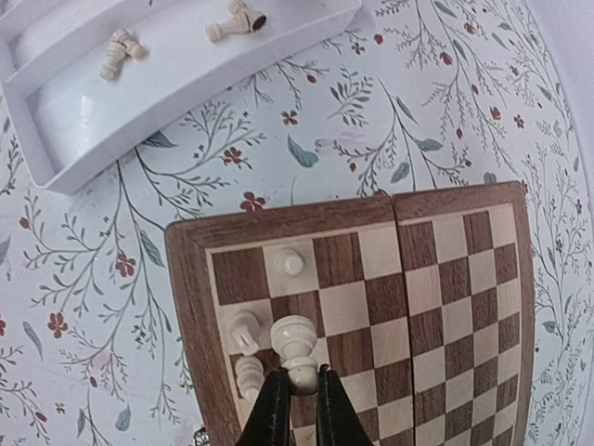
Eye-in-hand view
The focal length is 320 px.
> Looking at this photo, what's the depth of the spot at 103,402?
A: 17 centimetres
B: 4 centimetres
C: 11 centimetres
D: 7 centimetres
A
> Estimate the distance that separates the spot at 343,359 and the spot at 250,344.
A: 13 centimetres
B: 1 centimetre
C: 6 centimetres
D: 3 centimetres
C
> Which one is less deep in the scene, the spot at 250,344 or the spot at 492,43?
A: the spot at 492,43
B: the spot at 250,344
B
> From the viewpoint of this shot, is the spot at 57,20 under 12 centimetres away?
A: Yes
B: No
B
> How far from the camera would you say the spot at 134,46 is?
A: 19 centimetres
B: 11 centimetres
A
